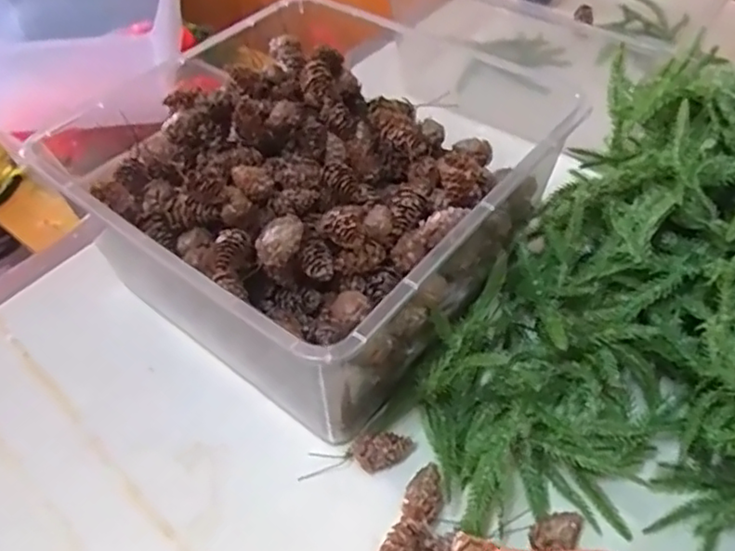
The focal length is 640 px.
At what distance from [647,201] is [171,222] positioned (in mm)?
324

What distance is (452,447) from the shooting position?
0.41 meters

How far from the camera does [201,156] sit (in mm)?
509

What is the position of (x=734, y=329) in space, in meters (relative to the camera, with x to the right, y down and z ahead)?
(0.214, 0.031, 0.385)

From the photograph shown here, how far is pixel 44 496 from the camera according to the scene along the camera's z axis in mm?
420

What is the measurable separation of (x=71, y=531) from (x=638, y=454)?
1.167 ft

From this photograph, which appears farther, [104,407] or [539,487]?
[104,407]

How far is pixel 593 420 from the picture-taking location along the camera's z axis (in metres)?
0.40

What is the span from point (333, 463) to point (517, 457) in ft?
0.39

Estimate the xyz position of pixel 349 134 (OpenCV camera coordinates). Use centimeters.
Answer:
(-1.4, -11.5, 51.6)

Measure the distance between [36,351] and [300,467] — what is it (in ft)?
0.77

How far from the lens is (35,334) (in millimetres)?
504

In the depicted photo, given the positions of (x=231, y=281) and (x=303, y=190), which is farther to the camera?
(x=303, y=190)

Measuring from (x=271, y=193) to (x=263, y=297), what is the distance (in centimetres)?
7.5

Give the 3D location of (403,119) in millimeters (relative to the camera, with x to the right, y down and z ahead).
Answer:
(28, -123, 500)

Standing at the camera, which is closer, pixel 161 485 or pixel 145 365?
pixel 161 485

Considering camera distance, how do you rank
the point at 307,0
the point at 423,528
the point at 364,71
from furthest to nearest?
the point at 364,71 → the point at 307,0 → the point at 423,528

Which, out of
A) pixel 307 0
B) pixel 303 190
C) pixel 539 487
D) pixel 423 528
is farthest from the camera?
pixel 307 0

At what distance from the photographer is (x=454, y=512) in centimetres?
40.9

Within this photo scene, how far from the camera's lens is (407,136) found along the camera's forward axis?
0.47m

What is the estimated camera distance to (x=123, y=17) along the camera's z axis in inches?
46.21

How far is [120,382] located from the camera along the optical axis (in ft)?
1.59

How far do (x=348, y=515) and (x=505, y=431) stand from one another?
0.365ft
